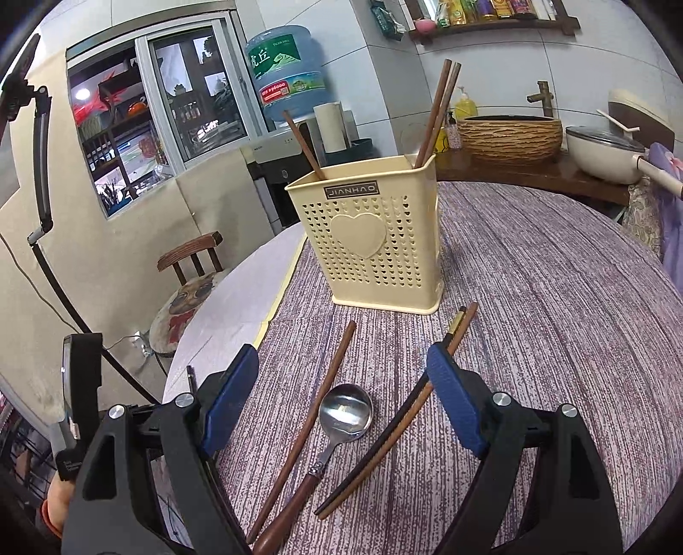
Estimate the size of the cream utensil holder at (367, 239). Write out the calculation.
Physical size ≈ 16.6 cm
Edges: (359, 161), (370, 307)
Size in pixels = √((370 − 359)² + (307 − 161)²) = 146 px
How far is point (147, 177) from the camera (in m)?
2.664
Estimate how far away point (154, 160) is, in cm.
277.3
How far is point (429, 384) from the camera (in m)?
0.196
